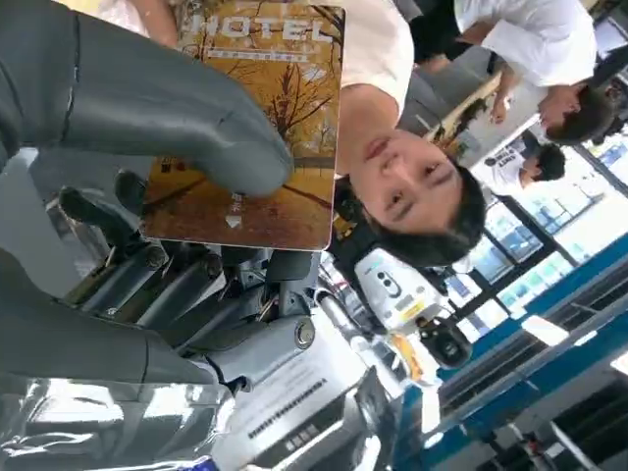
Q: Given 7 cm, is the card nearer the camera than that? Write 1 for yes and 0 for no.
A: 0
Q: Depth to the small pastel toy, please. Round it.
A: Not in frame.
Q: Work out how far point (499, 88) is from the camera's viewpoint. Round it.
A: 249 cm.
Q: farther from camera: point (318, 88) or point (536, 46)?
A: Point (536, 46).
